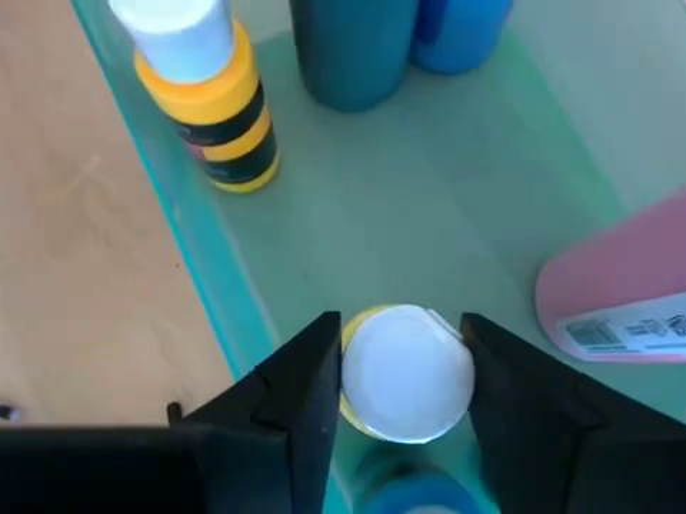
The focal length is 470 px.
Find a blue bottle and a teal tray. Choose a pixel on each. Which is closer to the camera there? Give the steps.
Blue bottle: pixel (353, 33), depth ≈ 16.4 cm
Teal tray: pixel (436, 190), depth ≈ 20.6 cm
Comparison: 16.4 < 20.6
Closer to the camera: blue bottle
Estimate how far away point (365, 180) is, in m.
0.21
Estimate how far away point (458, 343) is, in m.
0.09
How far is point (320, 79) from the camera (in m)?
0.20
